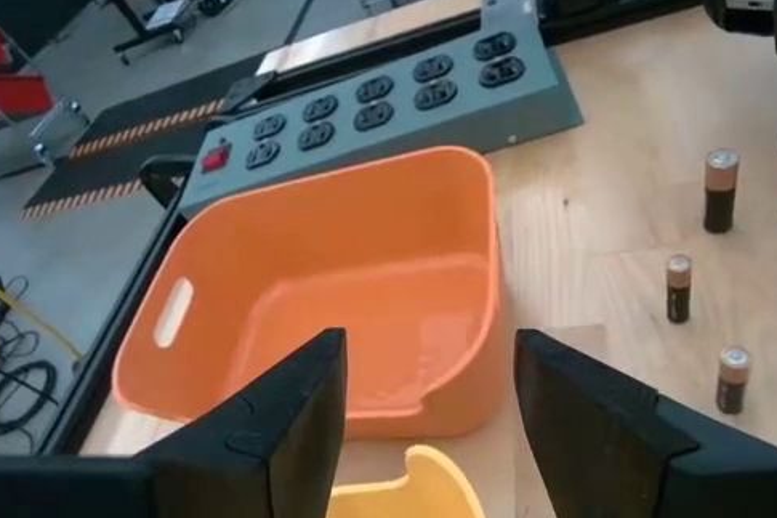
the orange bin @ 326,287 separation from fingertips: 25.7 cm
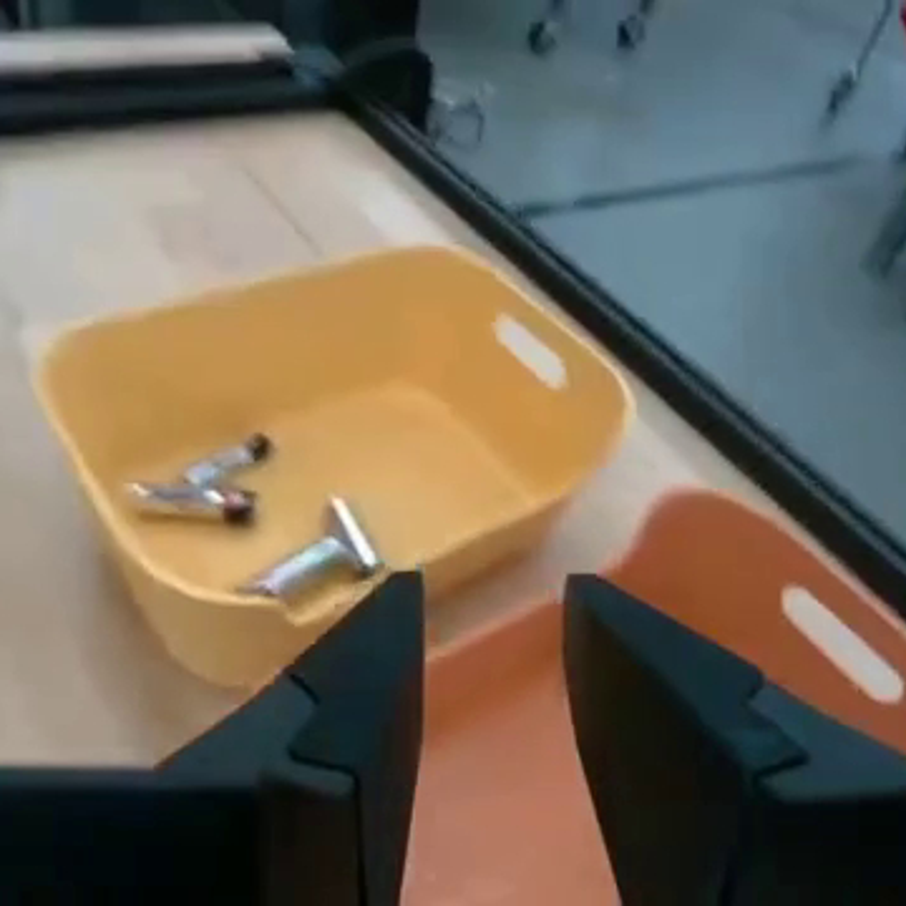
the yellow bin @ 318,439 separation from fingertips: 28.1 cm
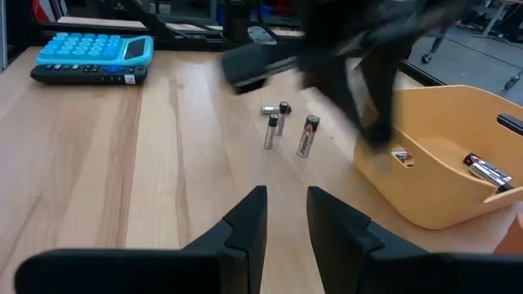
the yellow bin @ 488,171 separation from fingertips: 32.3 cm
